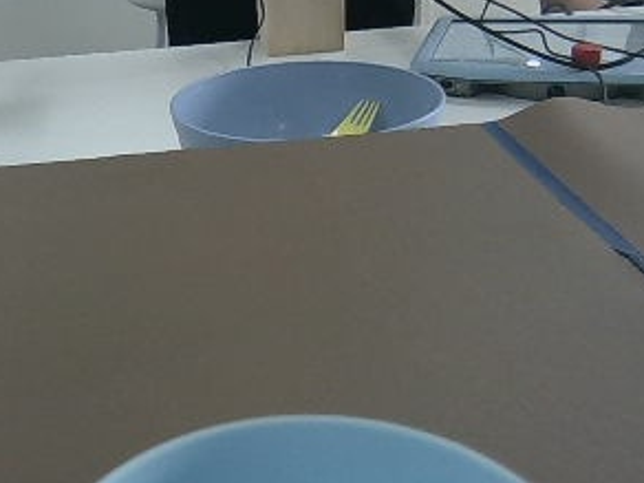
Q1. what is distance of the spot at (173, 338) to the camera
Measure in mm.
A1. 425 mm, roughly.

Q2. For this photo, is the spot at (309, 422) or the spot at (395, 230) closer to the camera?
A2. The spot at (309, 422) is nearer the lens.

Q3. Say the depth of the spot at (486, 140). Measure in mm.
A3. It's 635 mm away.

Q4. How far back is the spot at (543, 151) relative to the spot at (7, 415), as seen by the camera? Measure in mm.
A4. That's about 234 mm.

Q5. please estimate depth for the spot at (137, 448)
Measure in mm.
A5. I'd estimate 357 mm.

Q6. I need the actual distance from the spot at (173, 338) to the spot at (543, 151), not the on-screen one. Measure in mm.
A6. Just about 280 mm.

